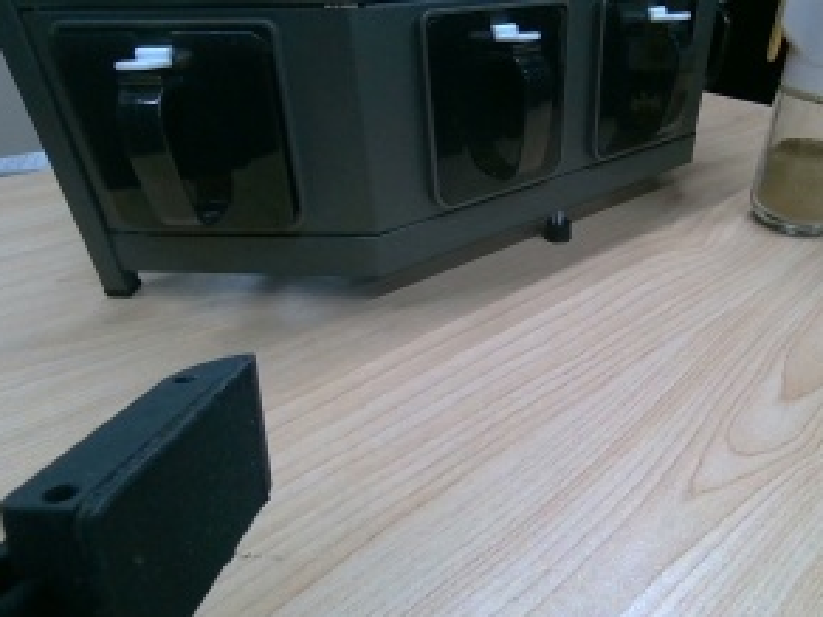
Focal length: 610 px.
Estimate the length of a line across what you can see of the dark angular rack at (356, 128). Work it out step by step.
Real size ≈ 35.9 cm
Edge pixels: (43, 147), (691, 147)
Size in the image = 691 − 43 = 648 px
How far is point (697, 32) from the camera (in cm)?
35.2
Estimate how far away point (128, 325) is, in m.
0.281
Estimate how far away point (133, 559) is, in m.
0.064
